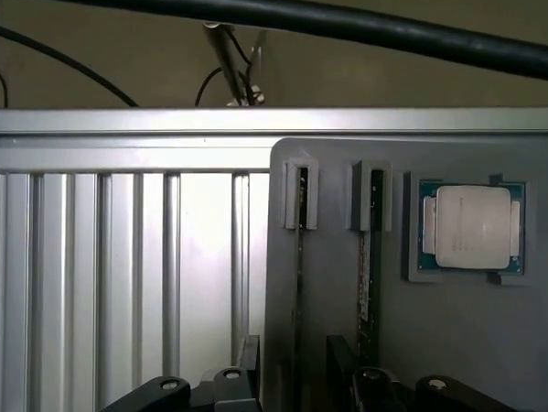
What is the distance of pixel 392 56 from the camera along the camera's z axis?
1.061 meters

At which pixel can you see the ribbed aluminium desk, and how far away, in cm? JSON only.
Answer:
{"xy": [113, 264], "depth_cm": 20.5}

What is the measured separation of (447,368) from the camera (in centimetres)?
19.2

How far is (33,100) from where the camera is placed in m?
1.058

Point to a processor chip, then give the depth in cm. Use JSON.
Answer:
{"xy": [471, 226], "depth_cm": 18.2}

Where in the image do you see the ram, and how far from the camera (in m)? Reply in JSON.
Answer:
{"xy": [300, 264], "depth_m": 0.194}

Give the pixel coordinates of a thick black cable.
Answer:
(341, 26)

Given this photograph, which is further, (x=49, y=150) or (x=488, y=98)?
(x=488, y=98)

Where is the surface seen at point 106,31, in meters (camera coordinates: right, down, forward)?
(-0.497, -0.518, 1.059)

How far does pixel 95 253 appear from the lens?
8.08 inches

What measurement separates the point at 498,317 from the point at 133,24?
118.2cm

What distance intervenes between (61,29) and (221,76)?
1.667ft

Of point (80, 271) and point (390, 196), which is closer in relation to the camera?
point (390, 196)

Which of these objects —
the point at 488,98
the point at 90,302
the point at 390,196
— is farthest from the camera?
the point at 488,98

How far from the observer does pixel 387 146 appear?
0.197m

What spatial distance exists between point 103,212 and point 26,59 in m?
1.162

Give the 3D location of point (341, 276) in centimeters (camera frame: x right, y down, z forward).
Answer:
(3.7, 3.8, 19.5)

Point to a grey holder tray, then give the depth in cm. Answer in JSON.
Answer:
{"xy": [469, 355], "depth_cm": 19.3}

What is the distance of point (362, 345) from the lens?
0.188 metres

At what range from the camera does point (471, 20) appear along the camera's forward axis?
1.069 meters

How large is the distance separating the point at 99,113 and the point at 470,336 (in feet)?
0.796

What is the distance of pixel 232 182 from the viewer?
8.22 inches
